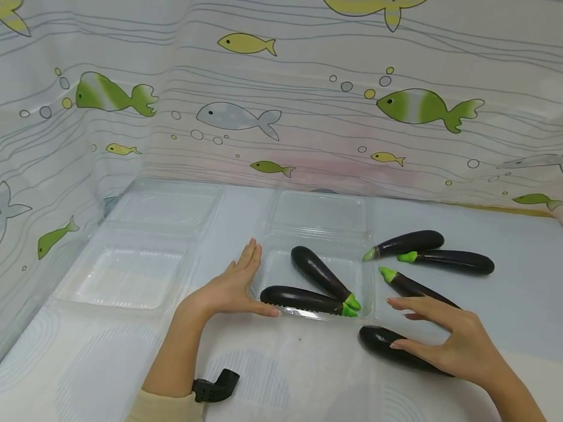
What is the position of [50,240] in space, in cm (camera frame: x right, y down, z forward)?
(-41.2, 5.8, 50.4)

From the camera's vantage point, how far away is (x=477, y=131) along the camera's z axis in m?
0.507

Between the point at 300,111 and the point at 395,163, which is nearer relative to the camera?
the point at 300,111

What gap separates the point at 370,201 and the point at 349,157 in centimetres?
12.7

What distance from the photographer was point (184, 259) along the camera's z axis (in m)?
0.556

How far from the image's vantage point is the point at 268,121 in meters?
0.553

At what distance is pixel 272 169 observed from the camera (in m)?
0.648

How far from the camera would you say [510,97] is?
0.450m

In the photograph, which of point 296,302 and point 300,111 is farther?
point 300,111

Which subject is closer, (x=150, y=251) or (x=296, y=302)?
(x=296, y=302)

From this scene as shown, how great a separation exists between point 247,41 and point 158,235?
435 mm

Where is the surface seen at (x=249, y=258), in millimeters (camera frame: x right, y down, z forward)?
(-54, 89, 477)

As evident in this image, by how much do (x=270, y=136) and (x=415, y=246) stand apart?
1.235ft

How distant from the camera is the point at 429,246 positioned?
0.545 m

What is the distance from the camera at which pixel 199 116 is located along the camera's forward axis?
0.557 m

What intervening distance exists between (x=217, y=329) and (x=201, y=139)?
41.7 centimetres

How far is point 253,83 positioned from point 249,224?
0.302m

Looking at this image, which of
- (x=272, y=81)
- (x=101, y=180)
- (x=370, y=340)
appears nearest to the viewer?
(x=370, y=340)

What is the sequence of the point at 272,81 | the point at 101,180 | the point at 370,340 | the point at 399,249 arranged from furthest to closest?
the point at 101,180 → the point at 399,249 → the point at 272,81 → the point at 370,340

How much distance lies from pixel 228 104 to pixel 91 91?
227 millimetres

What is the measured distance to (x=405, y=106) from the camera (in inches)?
19.45

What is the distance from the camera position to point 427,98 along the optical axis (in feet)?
1.567

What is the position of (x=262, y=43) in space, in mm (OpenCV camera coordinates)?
(-29, -291, 439)
